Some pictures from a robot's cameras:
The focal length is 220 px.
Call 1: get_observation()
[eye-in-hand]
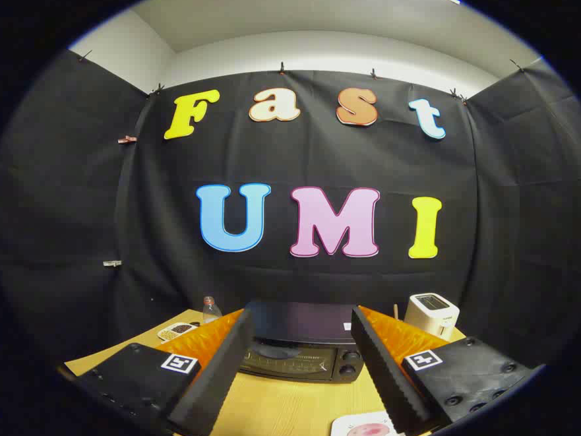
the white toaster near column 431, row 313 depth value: 48.8 cm.
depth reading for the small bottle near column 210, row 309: 54.5 cm.
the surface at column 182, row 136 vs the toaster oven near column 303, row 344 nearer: The toaster oven near column 303, row 344.
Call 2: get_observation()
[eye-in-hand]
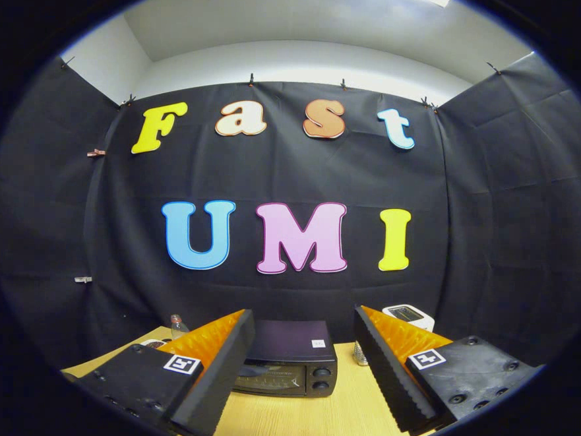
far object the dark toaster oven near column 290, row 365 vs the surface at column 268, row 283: The surface at column 268, row 283.
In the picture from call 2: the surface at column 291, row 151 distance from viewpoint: 91.1 cm.
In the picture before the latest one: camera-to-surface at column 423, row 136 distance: 85.9 cm.
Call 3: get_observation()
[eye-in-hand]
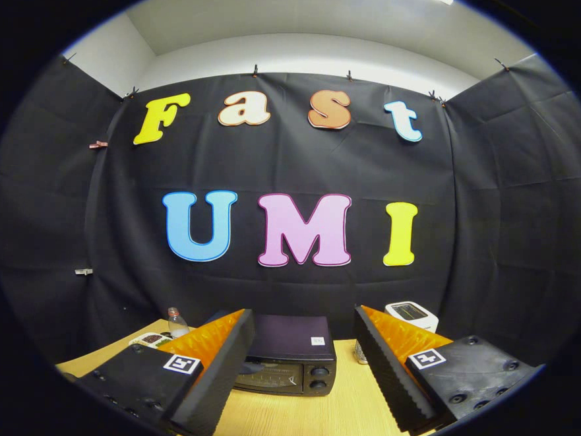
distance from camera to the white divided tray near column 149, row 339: 54.4 cm.
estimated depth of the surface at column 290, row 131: 88.2 cm.
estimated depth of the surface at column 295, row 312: 77.9 cm.
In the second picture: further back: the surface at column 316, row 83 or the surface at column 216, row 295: The surface at column 316, row 83.
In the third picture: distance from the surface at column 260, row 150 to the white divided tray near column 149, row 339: 98.0 cm.
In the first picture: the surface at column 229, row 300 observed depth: 85.8 cm.
